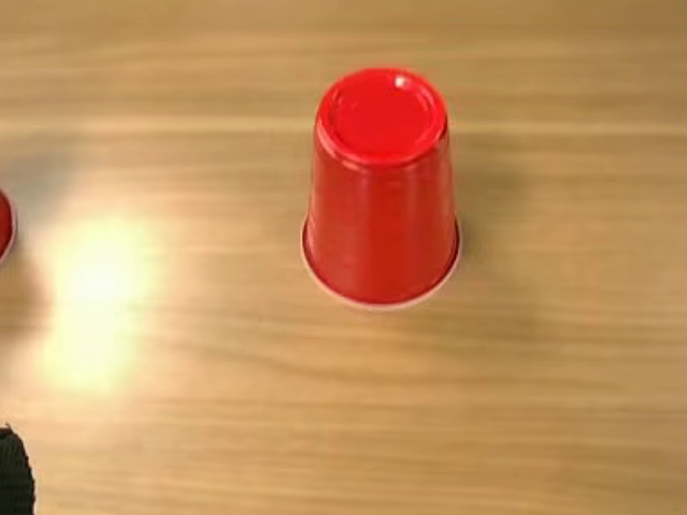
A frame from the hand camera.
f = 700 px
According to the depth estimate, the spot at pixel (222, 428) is 37.2 centimeters from the camera.
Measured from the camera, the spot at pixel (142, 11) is 53.7 centimeters away.
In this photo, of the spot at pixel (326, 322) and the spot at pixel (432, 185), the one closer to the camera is the spot at pixel (432, 185).
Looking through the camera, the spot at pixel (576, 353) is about 38.3 centimeters away.
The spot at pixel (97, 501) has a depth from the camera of 35.6 centimeters.
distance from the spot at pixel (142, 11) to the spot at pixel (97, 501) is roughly 36.5 centimeters
